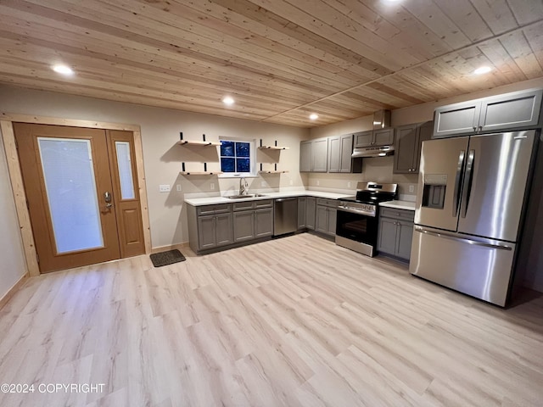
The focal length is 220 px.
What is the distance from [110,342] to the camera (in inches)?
74.2

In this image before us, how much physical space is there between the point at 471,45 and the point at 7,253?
17.3ft

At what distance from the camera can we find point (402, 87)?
2859 millimetres

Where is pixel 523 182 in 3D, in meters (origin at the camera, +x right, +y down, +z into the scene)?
(2.45, -0.20, 2.12)

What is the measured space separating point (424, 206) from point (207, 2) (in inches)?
122

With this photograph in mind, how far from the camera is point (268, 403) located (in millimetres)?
1386

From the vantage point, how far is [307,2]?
1402 millimetres

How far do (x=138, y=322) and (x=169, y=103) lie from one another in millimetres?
3089

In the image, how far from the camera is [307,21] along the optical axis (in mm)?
1591

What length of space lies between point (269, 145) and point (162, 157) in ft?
7.43

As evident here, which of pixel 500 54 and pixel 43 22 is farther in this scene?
pixel 500 54

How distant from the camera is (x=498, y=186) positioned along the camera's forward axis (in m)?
2.26

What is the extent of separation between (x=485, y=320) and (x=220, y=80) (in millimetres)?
3817

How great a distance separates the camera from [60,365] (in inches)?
65.7

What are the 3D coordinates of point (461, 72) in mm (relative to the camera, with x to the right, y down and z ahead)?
(2129, -1465, 2434)

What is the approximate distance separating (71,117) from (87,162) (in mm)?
634

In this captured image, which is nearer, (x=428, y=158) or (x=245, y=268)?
(x=428, y=158)

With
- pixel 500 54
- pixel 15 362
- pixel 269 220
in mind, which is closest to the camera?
pixel 15 362

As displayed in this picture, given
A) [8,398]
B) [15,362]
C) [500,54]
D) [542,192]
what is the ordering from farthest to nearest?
[542,192], [500,54], [15,362], [8,398]

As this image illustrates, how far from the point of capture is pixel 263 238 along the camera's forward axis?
455cm

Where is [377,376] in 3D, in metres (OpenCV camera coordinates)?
(0.76, 1.24, 1.56)

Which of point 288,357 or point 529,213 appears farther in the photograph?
point 529,213

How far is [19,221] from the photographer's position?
2.90 metres
